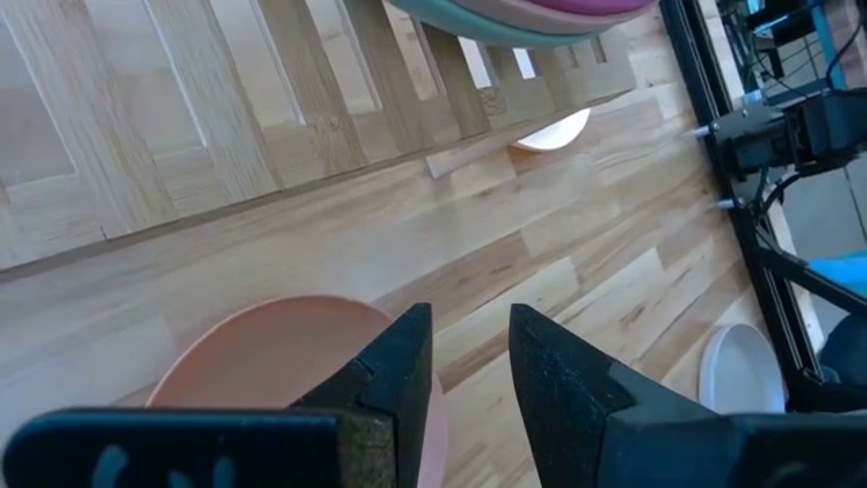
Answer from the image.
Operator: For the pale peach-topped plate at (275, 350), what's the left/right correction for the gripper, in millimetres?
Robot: Left: 110 millimetres
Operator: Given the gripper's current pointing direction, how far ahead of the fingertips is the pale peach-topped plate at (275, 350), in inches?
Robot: 5.3 inches
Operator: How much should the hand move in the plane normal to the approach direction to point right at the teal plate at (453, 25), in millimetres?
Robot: Left: 5 millimetres; up: 74 millimetres
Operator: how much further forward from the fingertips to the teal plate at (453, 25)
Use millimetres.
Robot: 56 millimetres
